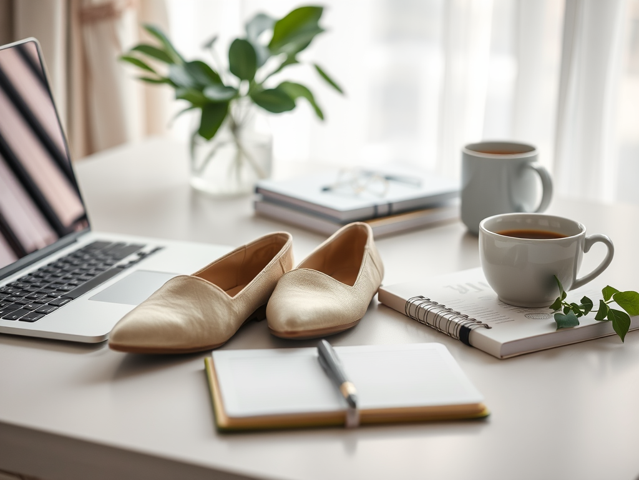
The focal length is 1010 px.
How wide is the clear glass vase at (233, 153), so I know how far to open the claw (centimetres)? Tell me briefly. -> Looks like 11 centimeters.
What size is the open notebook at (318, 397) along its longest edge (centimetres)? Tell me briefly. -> Probably 19 centimeters.
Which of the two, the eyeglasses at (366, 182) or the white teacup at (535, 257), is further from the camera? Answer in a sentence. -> The more distant is the eyeglasses.
